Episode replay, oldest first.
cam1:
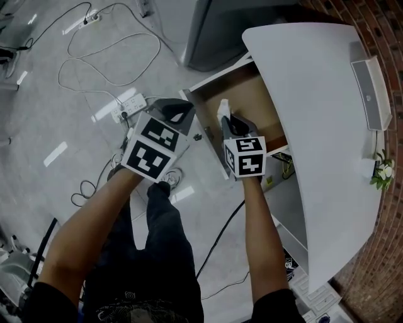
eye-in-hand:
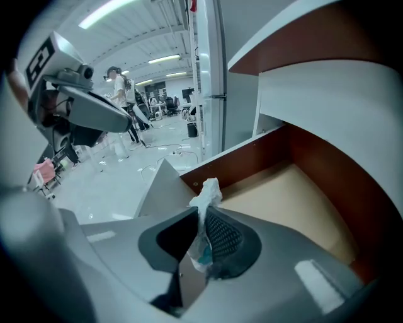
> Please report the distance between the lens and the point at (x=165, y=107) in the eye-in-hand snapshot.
Around 347 centimetres.
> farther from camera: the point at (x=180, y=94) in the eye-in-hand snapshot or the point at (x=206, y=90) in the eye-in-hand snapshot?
That's the point at (x=180, y=94) in the eye-in-hand snapshot.
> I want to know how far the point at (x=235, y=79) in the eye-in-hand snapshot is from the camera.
Around 27 centimetres.
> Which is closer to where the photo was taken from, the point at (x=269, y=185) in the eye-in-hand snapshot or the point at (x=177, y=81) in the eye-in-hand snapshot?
Should be the point at (x=269, y=185) in the eye-in-hand snapshot.
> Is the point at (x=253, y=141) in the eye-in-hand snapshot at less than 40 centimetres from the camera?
yes
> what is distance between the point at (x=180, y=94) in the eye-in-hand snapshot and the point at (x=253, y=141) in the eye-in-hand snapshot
~451 centimetres
